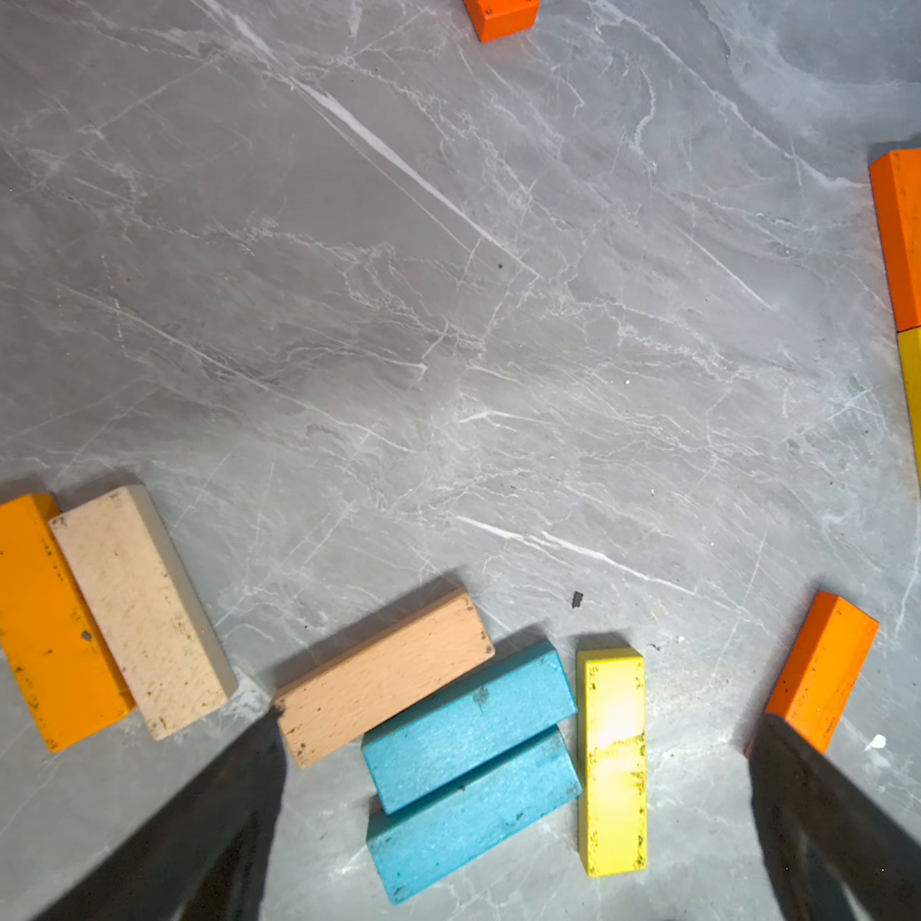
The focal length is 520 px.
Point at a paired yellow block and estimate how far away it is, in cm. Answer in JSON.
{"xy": [612, 669], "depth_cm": 23.3}
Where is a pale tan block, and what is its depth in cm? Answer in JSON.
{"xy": [120, 554], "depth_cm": 19.7}
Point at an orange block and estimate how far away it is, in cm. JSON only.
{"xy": [54, 647], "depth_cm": 19.1}
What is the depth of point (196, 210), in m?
0.220
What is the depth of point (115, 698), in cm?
19.5
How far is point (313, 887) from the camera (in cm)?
21.9
